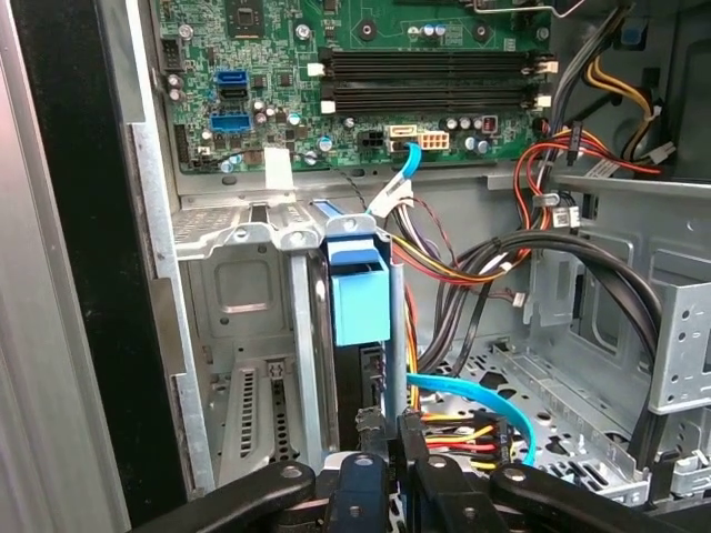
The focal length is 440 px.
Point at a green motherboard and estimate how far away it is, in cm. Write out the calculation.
Location: (314, 78)
Opposite edges: (166, 86), (540, 86)
Apparent span = 540 - 166 = 374 px
Real span ≈ 23.7 cm
Distance = focal length * real span / apparent span = 440 * 23.7 / 374 = 27.9 cm
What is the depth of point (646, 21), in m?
0.318
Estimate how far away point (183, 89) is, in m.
0.259
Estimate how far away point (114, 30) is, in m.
0.115
